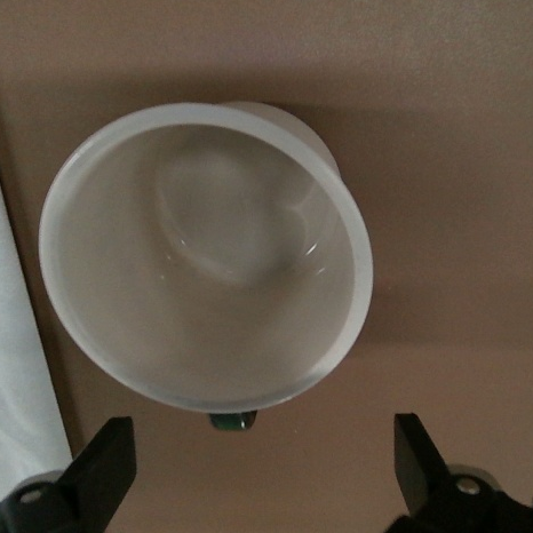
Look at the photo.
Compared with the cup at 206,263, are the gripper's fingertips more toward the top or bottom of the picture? bottom
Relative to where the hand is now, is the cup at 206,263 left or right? left
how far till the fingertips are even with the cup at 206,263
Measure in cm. 6.3 centimetres
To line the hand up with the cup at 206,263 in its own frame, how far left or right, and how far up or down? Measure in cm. left 3.2 centimetres / up 5.1 centimetres
